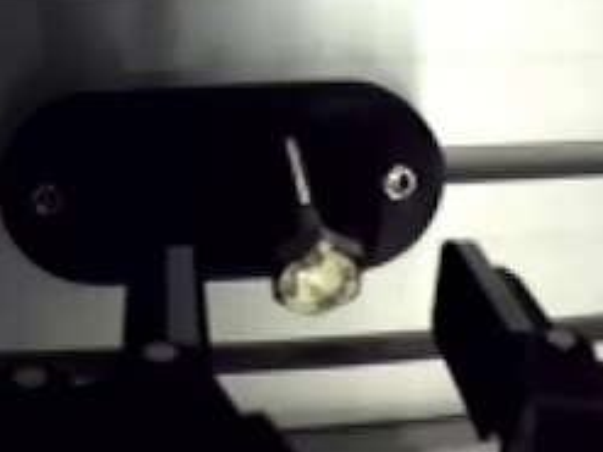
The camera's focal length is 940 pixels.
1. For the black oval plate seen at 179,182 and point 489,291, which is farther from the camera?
That's the black oval plate seen at 179,182.
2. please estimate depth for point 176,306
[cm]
I'd estimate 15.2 cm.
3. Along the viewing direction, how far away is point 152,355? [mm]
132 mm.
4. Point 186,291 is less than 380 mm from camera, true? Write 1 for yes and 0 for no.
1
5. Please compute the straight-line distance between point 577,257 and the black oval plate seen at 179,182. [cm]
I'd say 11.1 cm.
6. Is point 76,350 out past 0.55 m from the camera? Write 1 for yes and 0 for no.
0
